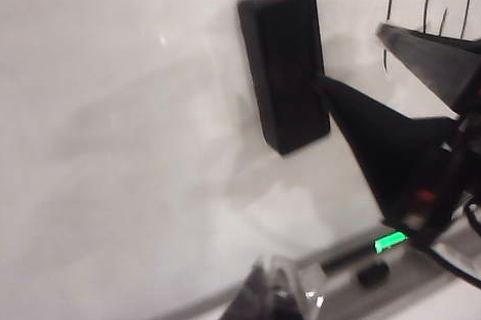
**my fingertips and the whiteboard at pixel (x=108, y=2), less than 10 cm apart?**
No.

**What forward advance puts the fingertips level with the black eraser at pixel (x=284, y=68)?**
24.4 cm.

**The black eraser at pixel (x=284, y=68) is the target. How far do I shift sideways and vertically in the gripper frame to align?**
Left by 1.3 cm and down by 6.9 cm.

